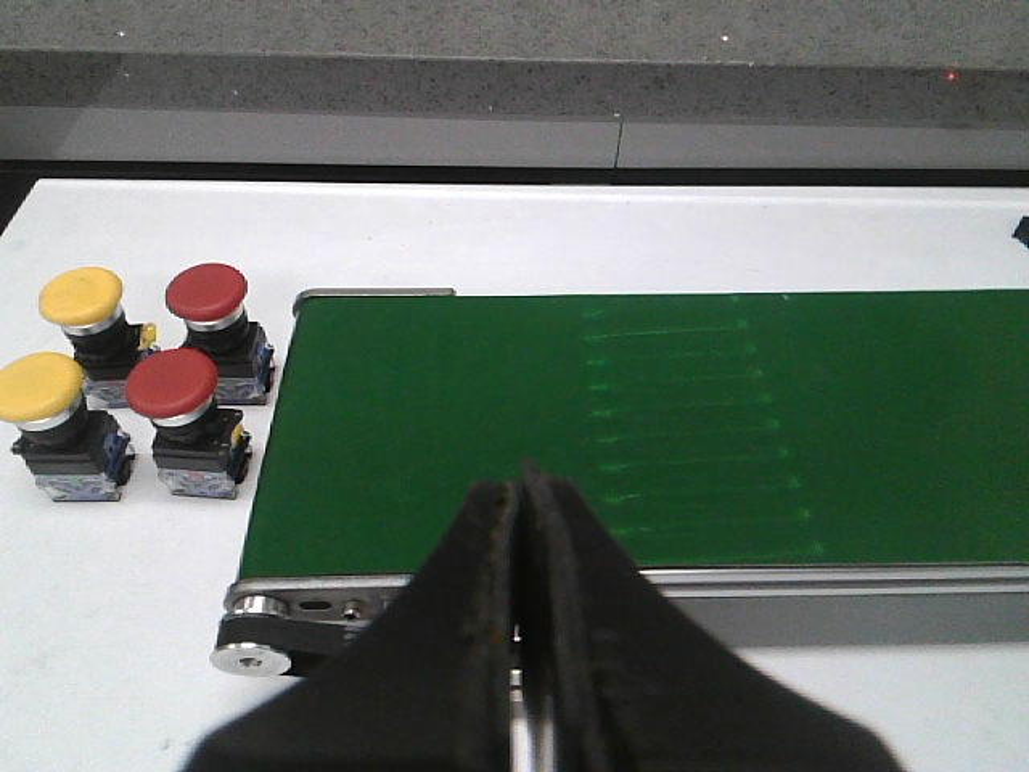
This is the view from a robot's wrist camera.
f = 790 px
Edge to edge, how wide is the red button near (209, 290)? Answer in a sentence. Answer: The span of the red button near (209, 290) from edge to edge is 3.7 centimetres.
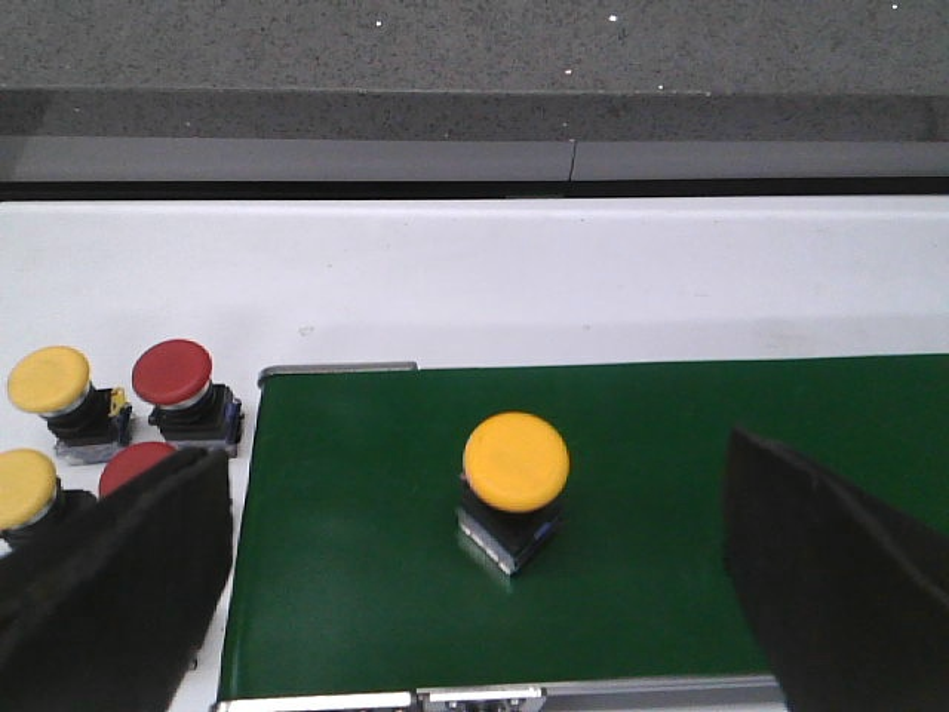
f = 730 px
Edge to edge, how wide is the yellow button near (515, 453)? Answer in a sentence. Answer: The span of the yellow button near (515, 453) from edge to edge is 4.0 centimetres.
